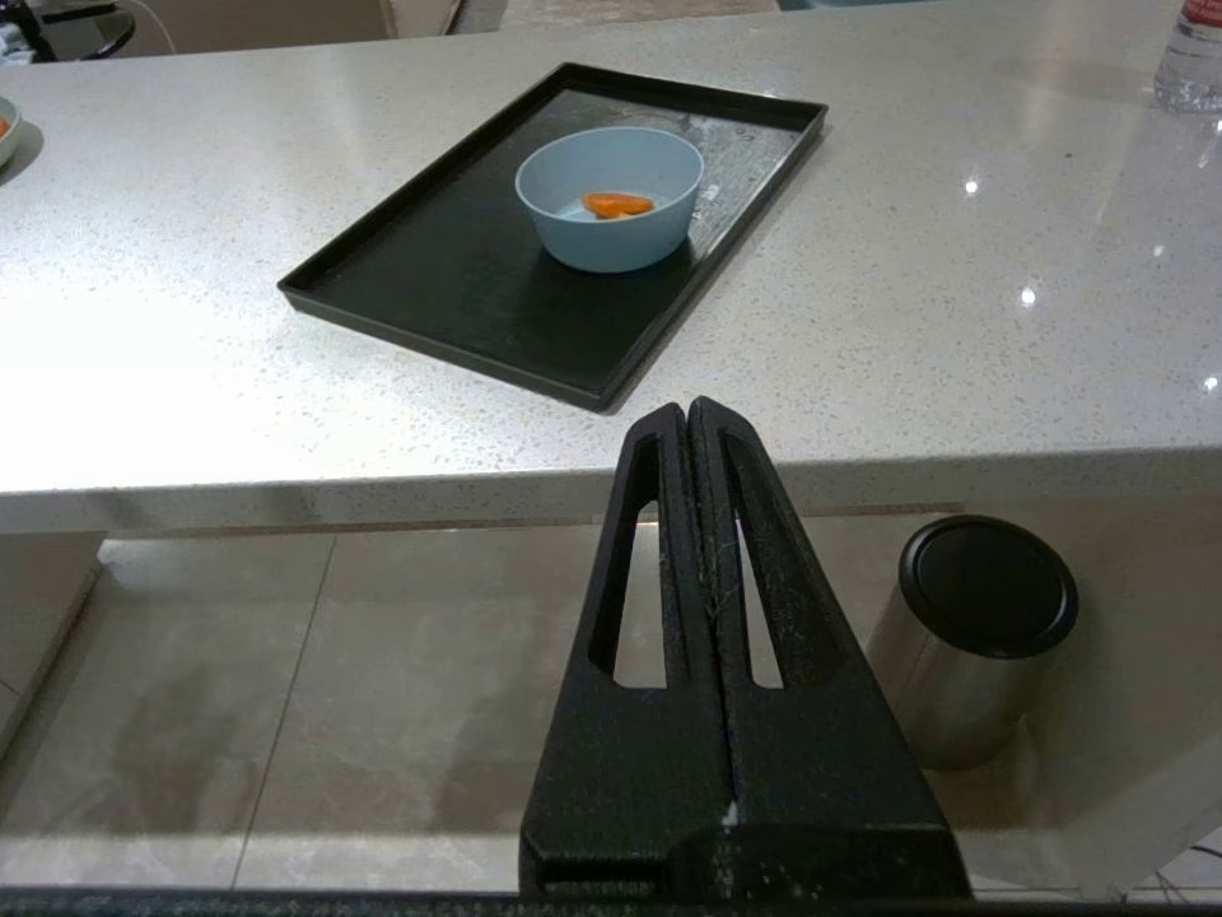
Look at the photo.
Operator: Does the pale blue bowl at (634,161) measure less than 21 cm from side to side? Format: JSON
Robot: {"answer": true}
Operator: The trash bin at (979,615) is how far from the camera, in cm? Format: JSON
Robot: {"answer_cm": 94.9}
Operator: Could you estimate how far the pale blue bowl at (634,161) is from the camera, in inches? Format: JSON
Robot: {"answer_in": 22.4}
